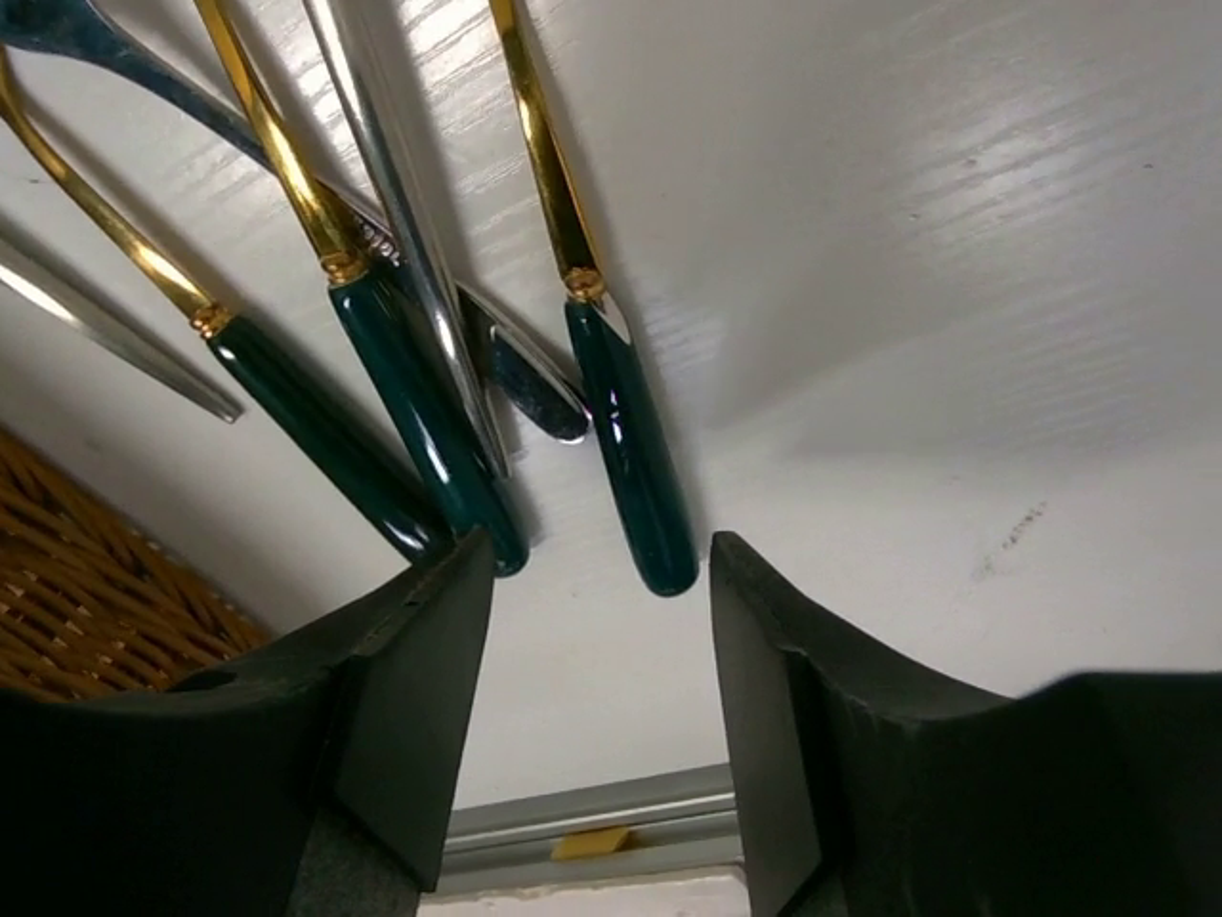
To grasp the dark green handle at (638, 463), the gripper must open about 1.4 cm.
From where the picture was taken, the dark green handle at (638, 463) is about 16.3 cm away.
